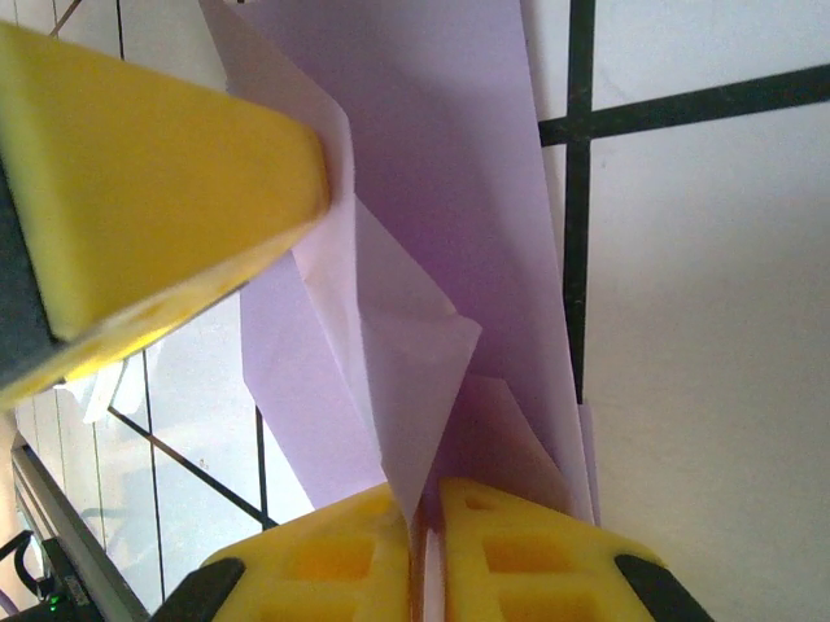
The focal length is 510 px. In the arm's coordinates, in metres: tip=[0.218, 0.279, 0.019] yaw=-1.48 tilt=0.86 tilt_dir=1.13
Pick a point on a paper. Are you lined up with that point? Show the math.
Paper: at (428, 77)
Going straight down, the gripper lands at: (458, 490)
Error right in the picture ≈ -0.002 m
Error up in the picture ≈ 0.078 m
Picture right, in the arm's axes = (cos(yaw), sin(yaw)) = (cos(-1.48), sin(-1.48)) = (0.091, -0.996)
Picture up, in the arm's axes = (-sin(yaw), cos(yaw)) = (0.996, 0.091)
Move = error right × picture right + error up × picture up = -0.002 × (0.091, -0.996) + 0.078 × (0.996, 0.091) = (0.078, 0.009) m
Goal = tip + move = (0.218, 0.279) + (0.078, 0.009) = (0.296, 0.288) m
Length of the move = √(0.078² + 0.009²) = 0.079 m
Lined up (within 0.02 m)? 0.079 ≥ 0.02, so no
